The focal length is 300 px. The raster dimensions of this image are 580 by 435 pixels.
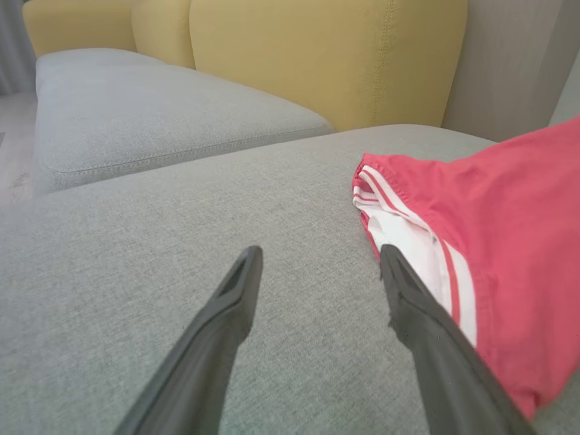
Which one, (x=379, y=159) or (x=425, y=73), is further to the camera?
(x=425, y=73)

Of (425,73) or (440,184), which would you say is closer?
(440,184)

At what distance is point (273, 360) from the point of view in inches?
5.09

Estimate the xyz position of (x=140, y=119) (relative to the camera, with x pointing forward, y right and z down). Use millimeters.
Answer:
(551, -262, -172)

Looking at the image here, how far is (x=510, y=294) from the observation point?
0.434 feet

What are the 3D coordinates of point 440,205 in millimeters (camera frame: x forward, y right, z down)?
(184, 99, -8)

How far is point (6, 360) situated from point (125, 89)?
780 mm

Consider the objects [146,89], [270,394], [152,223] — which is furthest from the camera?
[146,89]

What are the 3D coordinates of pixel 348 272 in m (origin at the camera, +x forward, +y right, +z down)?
(0.174, 0.035, 0.033)

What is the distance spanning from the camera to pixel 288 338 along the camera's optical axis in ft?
0.452

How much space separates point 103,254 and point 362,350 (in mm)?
164

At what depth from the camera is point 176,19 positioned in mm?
1436

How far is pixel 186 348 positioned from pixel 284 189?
8.03 inches

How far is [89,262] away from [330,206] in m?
0.164

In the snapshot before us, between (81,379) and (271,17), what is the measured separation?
93.8 centimetres

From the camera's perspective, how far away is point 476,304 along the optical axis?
13.4 centimetres

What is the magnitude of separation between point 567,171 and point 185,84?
848 mm

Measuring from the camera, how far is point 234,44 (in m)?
1.053

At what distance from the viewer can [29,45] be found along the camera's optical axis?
2630 mm

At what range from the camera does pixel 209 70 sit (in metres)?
1.289

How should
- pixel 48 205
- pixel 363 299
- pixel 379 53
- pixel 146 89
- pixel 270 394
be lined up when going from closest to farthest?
pixel 270 394 < pixel 363 299 < pixel 48 205 < pixel 379 53 < pixel 146 89

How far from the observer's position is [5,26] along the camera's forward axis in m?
2.503

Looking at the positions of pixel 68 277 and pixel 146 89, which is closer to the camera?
pixel 68 277
